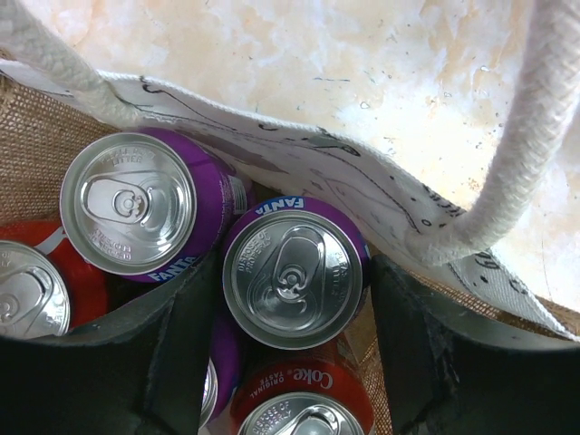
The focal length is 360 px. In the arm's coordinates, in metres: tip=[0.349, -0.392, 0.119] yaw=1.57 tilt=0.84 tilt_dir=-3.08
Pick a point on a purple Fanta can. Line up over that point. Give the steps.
Purple Fanta can: pixel (293, 271)
Spot straight below the gripper: (296, 263)
Error right in the image ≈ 0.001 m
Error up in the image ≈ 0.000 m
Image right, in the arm's axes = (cos(yaw), sin(yaw)) = (cos(1.57), sin(1.57)) = (0.001, 1.000)
Image up, in the arm's axes = (-sin(yaw), cos(yaw)) = (-1.000, 0.001)
Move = error right * image right + error up * image up = 0.001 * (0.001, 1.000) + 0.000 * (-1.000, 0.001) = (0.000, 0.001) m
New position = tip + move = (0.349, -0.392) + (0.000, 0.001) = (0.349, -0.391) m
Distance to move = sqrt(0.000^2 + 0.001^2) = 0.001 m
Lined up already (within 0.02 m)? 0.001 < 0.02, so yes
